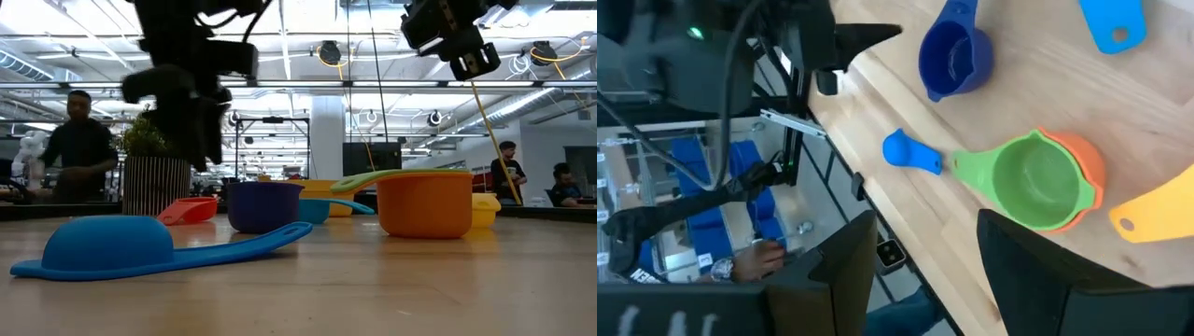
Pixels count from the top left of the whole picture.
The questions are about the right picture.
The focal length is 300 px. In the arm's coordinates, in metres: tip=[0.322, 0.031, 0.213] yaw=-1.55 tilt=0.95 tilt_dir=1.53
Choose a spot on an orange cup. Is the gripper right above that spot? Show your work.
Orange cup: at (1091, 168)
Going straight down, the gripper lands at: (1140, 144)
Gap right in the picture ≈ -0.014 m
Gap up in the picture ≈ -0.016 m
Picture right, in the arm's axes = (cos(yaw), sin(yaw)) = (cos(-1.55), sin(-1.55)) = (0.021, -1.000)
Picture up, in the arm's axes = (-sin(yaw), cos(yaw)) = (1.000, 0.021)
Move = gap right * picture right + gap up * picture up = -0.014 * (0.021, -1.000) + (-0.016) * (1.000, 0.021) = (-0.016, 0.014) m
Goal = tip + move = (0.322, 0.031) + (-0.016, 0.014) = (0.306, 0.045) m
Length of the move = sqrt((-0.016)^2 + 0.014^2) = 0.021 m
Lined up (within 0.02 m)? 0.021 >= 0.02, so no
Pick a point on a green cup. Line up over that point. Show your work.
Green cup: at (1033, 182)
Going straight down, the gripper lands at: (1140, 144)
Gap right in the picture ≈ -0.070 m
Gap up in the picture ≈ -0.049 m
Picture right, in the arm's axes = (cos(yaw), sin(yaw)) = (cos(-1.55), sin(-1.55)) = (0.021, -1.000)
Picture up, in the arm's axes = (-sin(yaw), cos(yaw)) = (1.000, 0.021)
Move = gap right * picture right + gap up * picture up = -0.070 * (0.021, -1.000) + (-0.049) * (1.000, 0.021) = (-0.050, 0.069) m
Goal = tip + move = (0.322, 0.031) + (-0.050, 0.069) = (0.272, 0.100) m
Length of the move = sqrt((-0.050)^2 + 0.069^2) = 0.085 m
Already lined up (within 0.02 m)? 0.085 >= 0.02, so no
